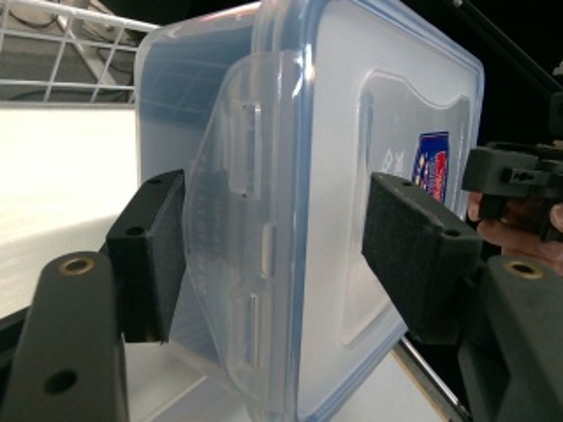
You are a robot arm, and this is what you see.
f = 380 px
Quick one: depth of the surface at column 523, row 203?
27.5 cm
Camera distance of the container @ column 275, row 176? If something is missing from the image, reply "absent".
9.8 cm
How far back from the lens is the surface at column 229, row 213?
10.9 cm
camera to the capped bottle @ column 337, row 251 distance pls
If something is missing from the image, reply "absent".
absent
